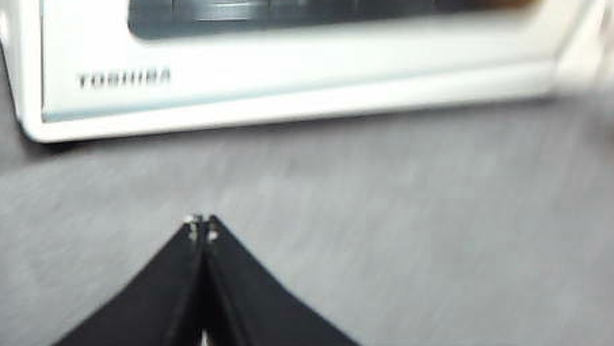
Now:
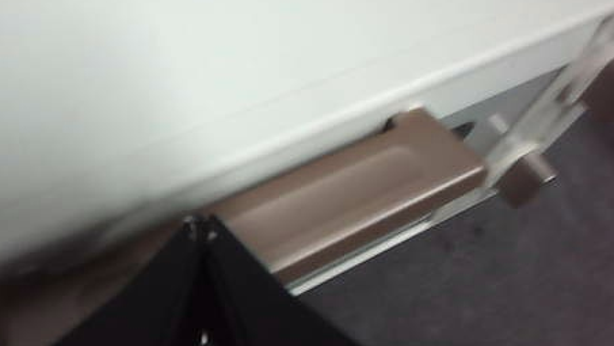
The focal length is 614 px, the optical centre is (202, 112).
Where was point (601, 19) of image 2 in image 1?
out of view
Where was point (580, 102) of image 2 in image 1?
out of view
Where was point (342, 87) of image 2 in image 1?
out of view
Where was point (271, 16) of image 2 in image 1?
out of view
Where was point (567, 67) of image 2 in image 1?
out of view
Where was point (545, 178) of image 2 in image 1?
out of view
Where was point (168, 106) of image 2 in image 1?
out of view
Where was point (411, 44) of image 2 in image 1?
out of view
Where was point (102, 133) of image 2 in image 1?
out of view
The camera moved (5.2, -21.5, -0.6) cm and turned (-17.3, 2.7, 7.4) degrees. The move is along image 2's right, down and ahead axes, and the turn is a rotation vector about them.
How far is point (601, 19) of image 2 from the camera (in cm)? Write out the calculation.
Same point in image 1: out of view, so can't triangulate
Estimated depth ≈ 20.9 cm
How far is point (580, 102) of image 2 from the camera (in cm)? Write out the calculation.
Same point in image 1: out of view, so can't triangulate
Estimated depth ≈ 26.7 cm
